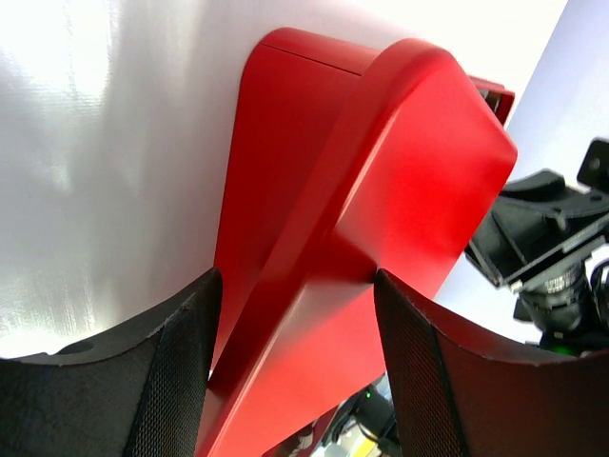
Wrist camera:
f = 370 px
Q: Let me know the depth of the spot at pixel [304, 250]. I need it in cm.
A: Somewhere near 10.4 centimeters.
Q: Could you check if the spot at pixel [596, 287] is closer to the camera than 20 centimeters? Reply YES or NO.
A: NO
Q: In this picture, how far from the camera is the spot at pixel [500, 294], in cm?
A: 76.1 centimeters or so.
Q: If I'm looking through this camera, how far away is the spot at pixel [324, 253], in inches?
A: Approximately 4.1 inches.
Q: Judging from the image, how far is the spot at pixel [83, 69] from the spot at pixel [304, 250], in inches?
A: I get 3.0 inches.
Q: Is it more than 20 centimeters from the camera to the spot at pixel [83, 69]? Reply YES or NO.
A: NO
